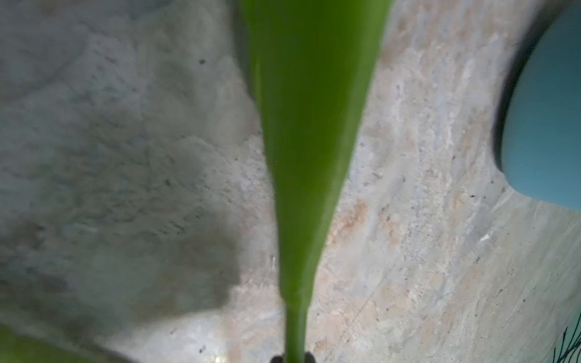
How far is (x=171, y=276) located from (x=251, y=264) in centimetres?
2.7

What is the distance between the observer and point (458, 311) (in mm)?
227

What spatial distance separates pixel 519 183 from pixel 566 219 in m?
0.208

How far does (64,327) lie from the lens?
3.12 inches

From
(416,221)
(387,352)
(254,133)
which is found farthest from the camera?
(387,352)

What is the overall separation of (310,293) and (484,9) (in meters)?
0.134

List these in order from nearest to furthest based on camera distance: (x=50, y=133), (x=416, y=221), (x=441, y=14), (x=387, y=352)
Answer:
(x=50, y=133) → (x=441, y=14) → (x=416, y=221) → (x=387, y=352)

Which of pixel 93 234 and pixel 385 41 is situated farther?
pixel 385 41

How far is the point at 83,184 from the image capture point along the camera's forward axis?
73 mm

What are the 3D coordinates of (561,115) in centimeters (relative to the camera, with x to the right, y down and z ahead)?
(12.4, -2.8, 13.8)

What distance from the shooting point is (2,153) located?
0.207 ft

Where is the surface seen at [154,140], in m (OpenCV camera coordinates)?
(-0.035, -0.010, 0.078)

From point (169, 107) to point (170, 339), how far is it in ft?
0.230

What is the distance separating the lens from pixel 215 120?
0.085 m

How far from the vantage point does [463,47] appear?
132 millimetres

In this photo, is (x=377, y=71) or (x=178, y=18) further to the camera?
(x=377, y=71)

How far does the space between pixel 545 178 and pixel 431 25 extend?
0.336 ft

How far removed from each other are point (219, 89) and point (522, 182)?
0.175 metres

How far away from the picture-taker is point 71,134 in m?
0.068

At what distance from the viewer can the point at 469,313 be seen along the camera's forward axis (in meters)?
0.242

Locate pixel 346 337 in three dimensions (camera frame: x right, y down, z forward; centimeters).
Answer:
(2.9, 7.7, 15.5)

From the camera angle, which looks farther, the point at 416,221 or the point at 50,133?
the point at 416,221

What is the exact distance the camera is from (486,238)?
0.212m
